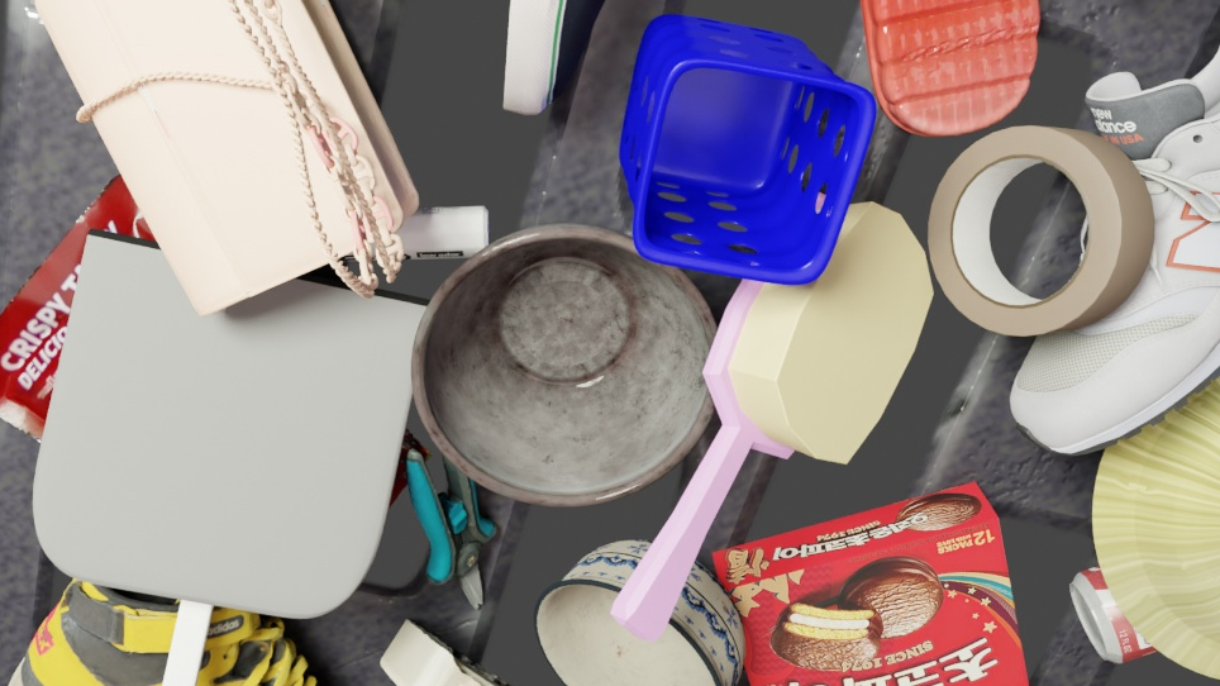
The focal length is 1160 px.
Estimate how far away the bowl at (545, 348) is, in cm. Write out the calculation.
Edge pixels: (413, 352), (709, 352)
True size ≈ 14.5 cm
Apparent size = 709 - 413 = 296 px
Distance = focal length * true size / apparent size = 1160 * 14.5 / 296 = 56.8 cm
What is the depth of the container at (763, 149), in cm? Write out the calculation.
Edge pixels: (768, 30), (719, 275)
True size ≈ 10.8 cm
Apparent size = sqrt((768 - 719)^2 + (275 - 30)^2) = 250 px
Distance = focal length * true size / apparent size = 1160 * 10.8 / 250 = 50.1 cm
